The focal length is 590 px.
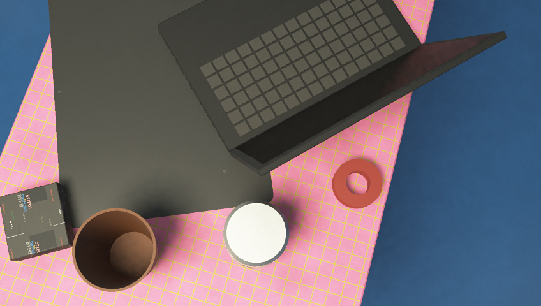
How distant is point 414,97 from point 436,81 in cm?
8.0

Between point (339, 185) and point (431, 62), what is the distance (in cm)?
19.7

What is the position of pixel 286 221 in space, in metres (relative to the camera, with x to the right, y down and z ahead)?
(0.018, 0.077, 0.666)

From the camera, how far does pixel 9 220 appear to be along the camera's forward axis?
2.385ft

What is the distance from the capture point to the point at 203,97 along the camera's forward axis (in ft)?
2.597

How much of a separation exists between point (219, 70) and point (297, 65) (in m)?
0.107

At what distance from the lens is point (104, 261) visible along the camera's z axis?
72.6cm

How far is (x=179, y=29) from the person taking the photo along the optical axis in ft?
2.663

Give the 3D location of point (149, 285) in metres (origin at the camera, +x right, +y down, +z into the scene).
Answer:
(-0.153, 0.168, 0.747)

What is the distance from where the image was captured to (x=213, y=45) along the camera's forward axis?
809 mm

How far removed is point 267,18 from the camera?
821 millimetres

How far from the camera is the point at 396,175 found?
162.0 centimetres

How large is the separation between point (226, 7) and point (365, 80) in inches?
8.67

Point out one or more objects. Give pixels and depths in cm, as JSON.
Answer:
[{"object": "cup", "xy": [114, 250], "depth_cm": 75.1}, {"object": "can", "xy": [256, 234], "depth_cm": 65.8}, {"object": "laptop", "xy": [302, 68], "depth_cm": 80.6}]

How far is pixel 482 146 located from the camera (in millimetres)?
1650

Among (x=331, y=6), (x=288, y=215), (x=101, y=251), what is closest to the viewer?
(x=101, y=251)

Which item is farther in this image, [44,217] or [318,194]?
[318,194]

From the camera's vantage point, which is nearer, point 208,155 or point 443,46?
point 443,46
